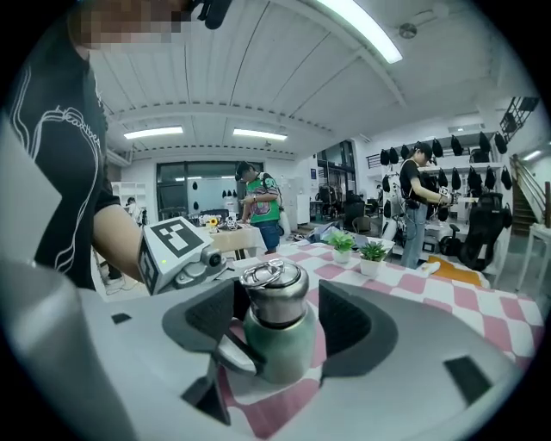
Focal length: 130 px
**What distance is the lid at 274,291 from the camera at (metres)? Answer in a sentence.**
The lid at 274,291 lies at roughly 0.093 metres from the camera.

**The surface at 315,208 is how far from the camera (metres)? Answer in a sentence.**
The camera sees the surface at 315,208 at a depth of 4.893 metres.

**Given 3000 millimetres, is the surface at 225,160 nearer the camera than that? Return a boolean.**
false

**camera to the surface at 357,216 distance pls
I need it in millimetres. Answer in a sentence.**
The estimated depth of the surface at 357,216 from the camera is 2487 millimetres.

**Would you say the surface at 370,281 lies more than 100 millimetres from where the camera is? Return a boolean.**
true

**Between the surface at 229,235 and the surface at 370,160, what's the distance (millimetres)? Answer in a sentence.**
The segment joining the surface at 229,235 and the surface at 370,160 has a length of 6568 millimetres.

